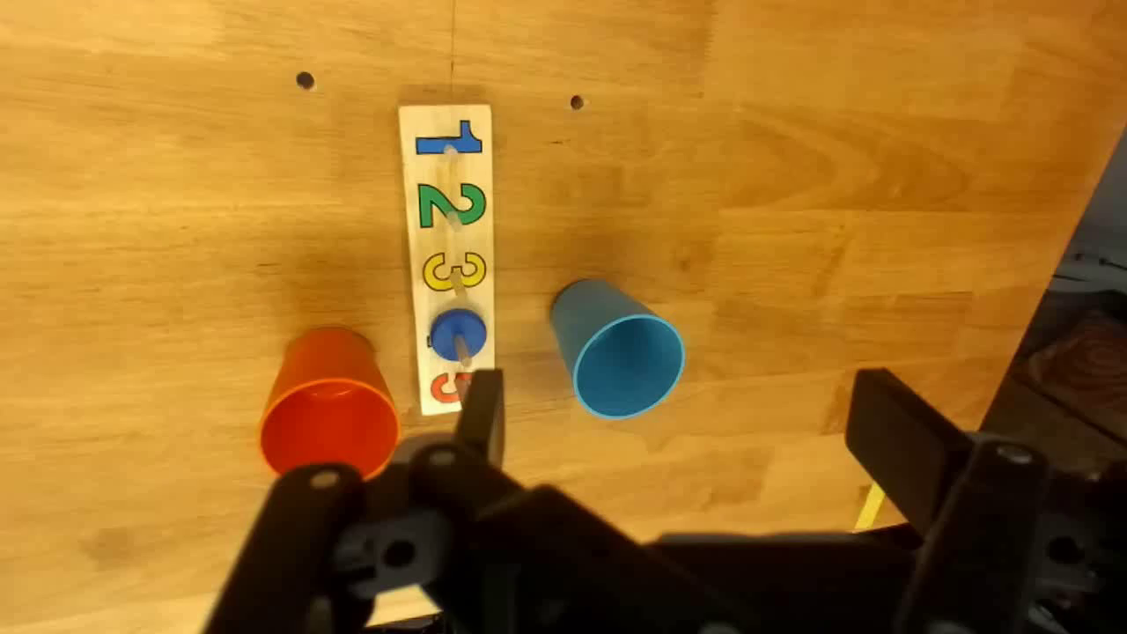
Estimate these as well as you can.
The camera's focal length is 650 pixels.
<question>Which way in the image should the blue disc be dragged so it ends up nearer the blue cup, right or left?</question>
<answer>Right</answer>
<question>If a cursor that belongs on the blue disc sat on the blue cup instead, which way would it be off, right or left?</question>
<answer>Right</answer>
